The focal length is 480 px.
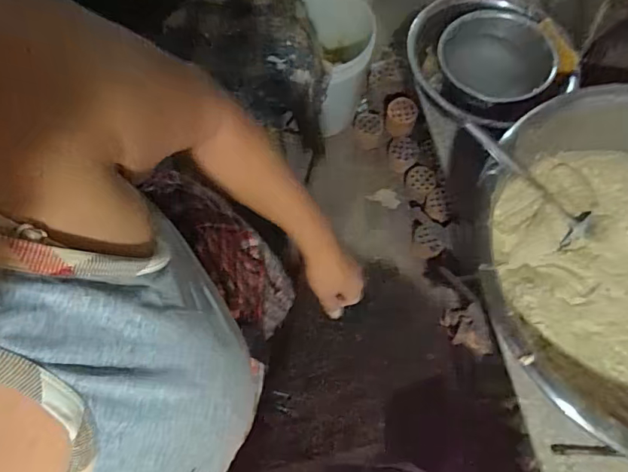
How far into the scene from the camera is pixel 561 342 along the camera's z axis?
0.77m

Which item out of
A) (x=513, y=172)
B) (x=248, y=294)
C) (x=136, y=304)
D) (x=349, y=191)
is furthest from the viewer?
(x=349, y=191)

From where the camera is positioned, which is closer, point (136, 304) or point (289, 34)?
point (136, 304)

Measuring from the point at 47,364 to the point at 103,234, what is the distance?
0.199 ft

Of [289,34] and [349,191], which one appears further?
[349,191]

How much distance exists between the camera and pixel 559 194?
83.6cm

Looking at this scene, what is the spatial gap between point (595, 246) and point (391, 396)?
0.79 meters

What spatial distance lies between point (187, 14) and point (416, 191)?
887 mm

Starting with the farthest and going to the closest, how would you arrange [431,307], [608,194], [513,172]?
1. [431,307]
2. [608,194]
3. [513,172]

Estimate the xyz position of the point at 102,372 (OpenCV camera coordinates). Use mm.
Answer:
(-98, 63, 222)

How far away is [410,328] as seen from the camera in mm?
1491

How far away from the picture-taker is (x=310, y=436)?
1350 mm

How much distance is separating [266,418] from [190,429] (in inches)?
45.96

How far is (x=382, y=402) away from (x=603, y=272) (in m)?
0.79

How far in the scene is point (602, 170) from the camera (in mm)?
875

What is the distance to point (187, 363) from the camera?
0.854 ft

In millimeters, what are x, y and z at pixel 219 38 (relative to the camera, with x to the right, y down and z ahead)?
(-207, -434, 1048)

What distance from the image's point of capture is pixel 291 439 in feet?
4.40

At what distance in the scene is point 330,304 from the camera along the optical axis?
1.955 ft

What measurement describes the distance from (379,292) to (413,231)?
23.2 cm

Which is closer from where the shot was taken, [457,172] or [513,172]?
[513,172]

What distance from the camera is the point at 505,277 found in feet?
2.63

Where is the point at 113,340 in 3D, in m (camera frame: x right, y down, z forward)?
(-0.094, 0.049, 0.224)
